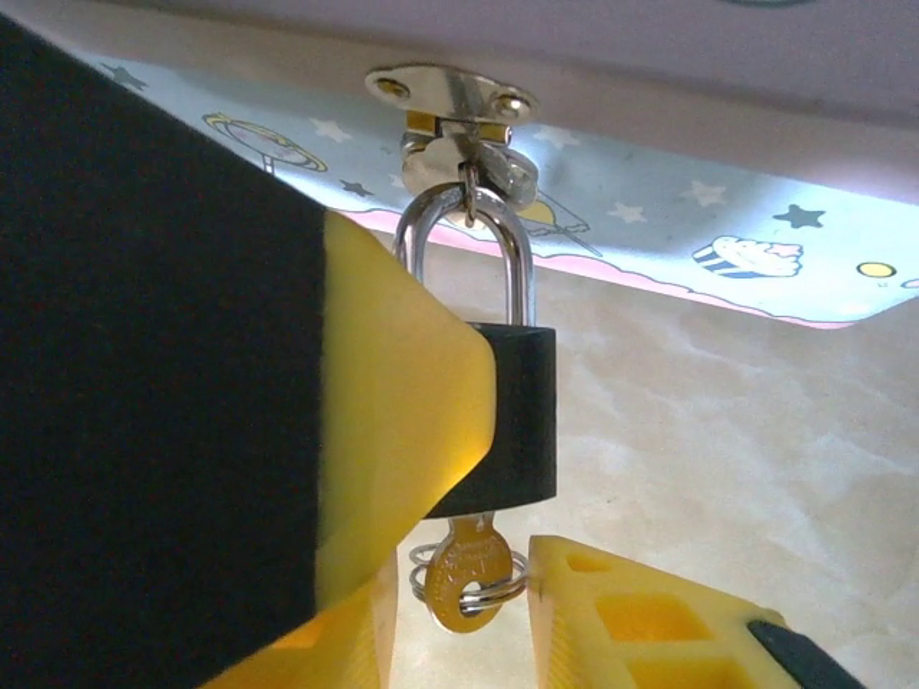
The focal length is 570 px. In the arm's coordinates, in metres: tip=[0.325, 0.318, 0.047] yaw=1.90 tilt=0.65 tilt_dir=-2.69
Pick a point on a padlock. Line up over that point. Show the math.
Padlock: at (514, 474)
Where the gripper would land: (463, 563)
Gap right in the picture ≈ 0.009 m
Gap up in the picture ≈ 0.014 m
Picture right, in the arm's axes = (cos(yaw), sin(yaw)) = (cos(1.90), sin(1.90)) = (-0.323, 0.946)
Picture up, in the arm's axes = (-sin(yaw), cos(yaw)) = (-0.946, -0.323)
Move = gap right * picture right + gap up * picture up = 0.009 * (-0.323, 0.946) + 0.014 * (-0.946, -0.323) = (-0.016, 0.004) m
New position = tip + move = (0.325, 0.318) + (-0.016, 0.004) = (0.309, 0.322) m
Length of the move = sqrt((-0.016)^2 + 0.004^2) = 0.016 m
Already lined up (within 0.02 m)? 0.016 < 0.02, so yes
